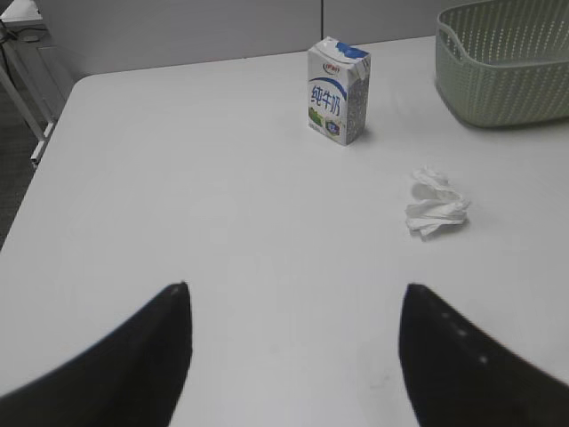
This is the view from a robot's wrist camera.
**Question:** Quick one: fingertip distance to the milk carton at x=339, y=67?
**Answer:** 37.3 centimeters

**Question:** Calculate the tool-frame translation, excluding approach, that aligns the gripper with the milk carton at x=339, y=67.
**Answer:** right 5.1 centimeters, up 3.8 centimeters

